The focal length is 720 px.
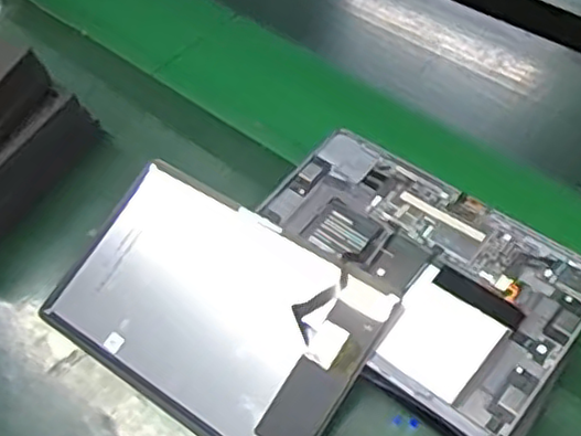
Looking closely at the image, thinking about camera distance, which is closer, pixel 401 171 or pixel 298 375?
pixel 298 375

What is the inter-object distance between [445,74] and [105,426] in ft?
1.52

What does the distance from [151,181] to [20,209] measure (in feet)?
0.41

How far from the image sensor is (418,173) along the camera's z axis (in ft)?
1.98

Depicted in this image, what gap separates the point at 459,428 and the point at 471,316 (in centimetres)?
8.7

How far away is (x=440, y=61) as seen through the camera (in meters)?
0.74

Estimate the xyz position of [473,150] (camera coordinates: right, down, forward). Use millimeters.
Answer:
(169, -62, 672)

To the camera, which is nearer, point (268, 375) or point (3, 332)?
point (268, 375)

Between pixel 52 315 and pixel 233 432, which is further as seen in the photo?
pixel 52 315

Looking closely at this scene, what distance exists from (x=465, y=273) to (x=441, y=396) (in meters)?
0.10

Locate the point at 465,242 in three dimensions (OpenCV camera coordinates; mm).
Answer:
(136, 19, 562)

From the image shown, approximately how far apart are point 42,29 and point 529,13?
549mm

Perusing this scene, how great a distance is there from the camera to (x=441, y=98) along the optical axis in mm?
704

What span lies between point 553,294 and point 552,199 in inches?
5.53

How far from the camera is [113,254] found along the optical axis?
23.33 inches

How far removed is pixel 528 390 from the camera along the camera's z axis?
487mm

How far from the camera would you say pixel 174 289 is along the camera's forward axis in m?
0.56

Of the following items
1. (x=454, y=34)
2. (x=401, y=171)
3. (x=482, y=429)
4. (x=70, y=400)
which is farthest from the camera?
(x=454, y=34)

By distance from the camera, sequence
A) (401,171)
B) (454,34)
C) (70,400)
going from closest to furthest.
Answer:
1. (70,400)
2. (401,171)
3. (454,34)

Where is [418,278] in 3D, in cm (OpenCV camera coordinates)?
(9.6, 4.6, 54.5)

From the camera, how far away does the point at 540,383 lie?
488 millimetres

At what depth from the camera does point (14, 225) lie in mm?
632

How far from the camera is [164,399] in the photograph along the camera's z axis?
530 millimetres
